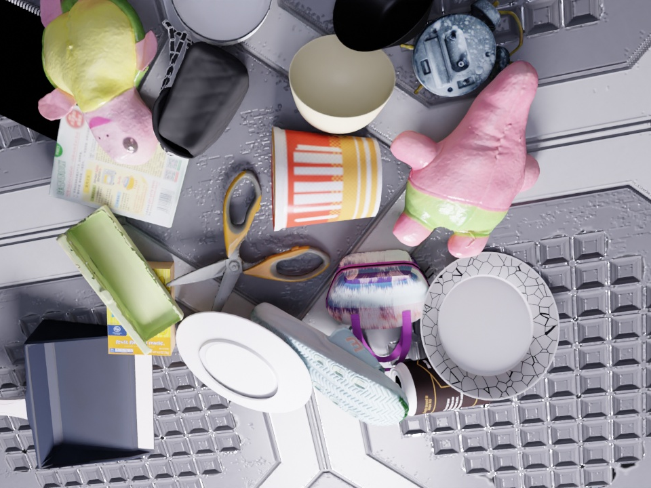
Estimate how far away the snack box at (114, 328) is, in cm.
87.7
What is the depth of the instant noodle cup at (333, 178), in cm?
74.9
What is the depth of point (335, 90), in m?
0.685
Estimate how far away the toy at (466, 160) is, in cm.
72.0
